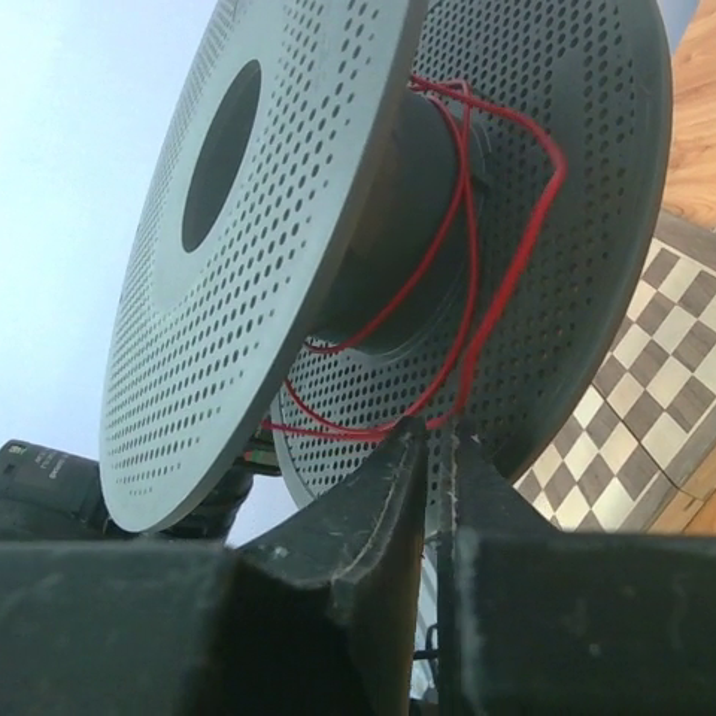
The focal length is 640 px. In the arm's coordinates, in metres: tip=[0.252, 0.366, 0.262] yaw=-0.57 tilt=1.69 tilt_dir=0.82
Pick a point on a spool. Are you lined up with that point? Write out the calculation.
Spool: at (278, 224)
Where the gripper would land if lowered vertically: (429, 431)
Error right in the image ≈ 0.031 m, ignoring height (the point only appears left of the landing spot because of the viewpoint)
Error up in the image ≈ 0.000 m
Image right, in the arm's axes = (cos(yaw), sin(yaw)) = (cos(-0.57), sin(-0.57)) = (0.842, -0.540)
Image up, in the arm's axes = (-sin(yaw), cos(yaw)) = (0.540, 0.842)
Move = error right · image right + error up · image up = 0.031 · (0.842, -0.540) + 0.000 · (0.540, 0.842) = (0.026, -0.017) m
Target = tip + move = (0.252, 0.366) + (0.026, -0.017) = (0.278, 0.349) m
Length of the move = √(0.026² + (-0.017)²) = 0.031 m
Lined up (within 0.02 m)? 0.031 ≥ 0.02, so no
